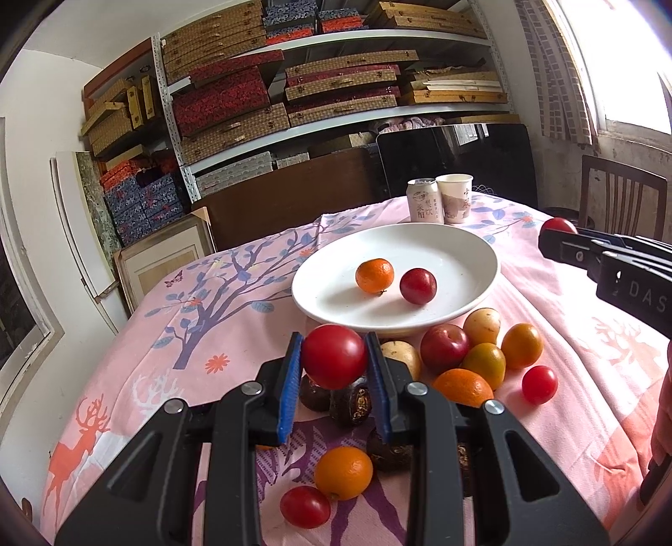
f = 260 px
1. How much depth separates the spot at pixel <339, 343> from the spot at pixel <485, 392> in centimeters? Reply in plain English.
The spot at pixel <485, 392> is farther by 2.2 cm.
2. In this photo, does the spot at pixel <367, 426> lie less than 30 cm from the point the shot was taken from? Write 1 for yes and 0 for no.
1
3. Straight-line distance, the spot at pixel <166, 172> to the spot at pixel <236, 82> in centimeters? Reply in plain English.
approx 64.6 cm
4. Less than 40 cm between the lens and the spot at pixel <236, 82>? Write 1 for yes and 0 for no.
0
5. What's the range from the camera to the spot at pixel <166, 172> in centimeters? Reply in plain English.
The depth is 113.8 cm.
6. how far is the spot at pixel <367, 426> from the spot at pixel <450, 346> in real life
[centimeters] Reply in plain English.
Looks like 8.7 cm.
